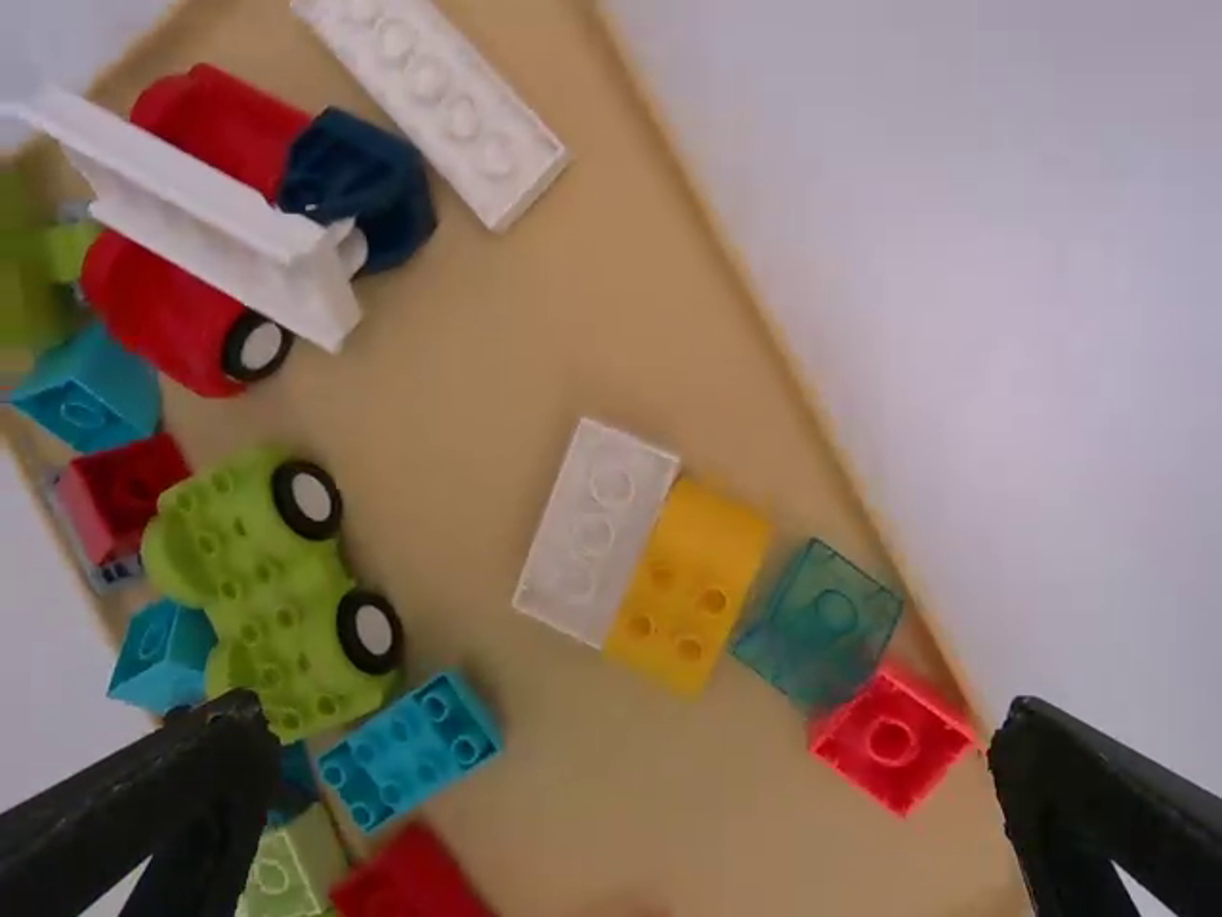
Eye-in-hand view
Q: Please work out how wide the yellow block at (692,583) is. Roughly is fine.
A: roughly 3 cm
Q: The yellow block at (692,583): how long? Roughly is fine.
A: roughly 6 cm
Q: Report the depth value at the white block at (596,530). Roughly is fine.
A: roughly 23 cm
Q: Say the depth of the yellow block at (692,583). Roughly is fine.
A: roughly 21 cm
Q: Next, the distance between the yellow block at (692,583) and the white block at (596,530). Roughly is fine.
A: roughly 3 cm
